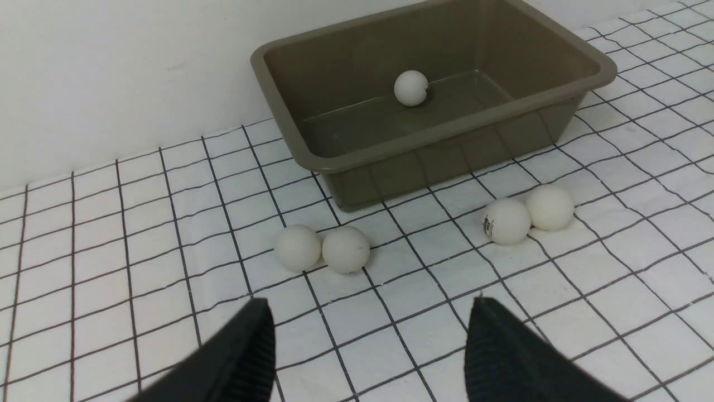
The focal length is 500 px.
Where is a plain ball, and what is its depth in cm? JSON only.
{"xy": [506, 218], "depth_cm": 42.2}
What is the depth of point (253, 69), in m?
0.51
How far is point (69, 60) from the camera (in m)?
0.49
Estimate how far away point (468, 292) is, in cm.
41.3
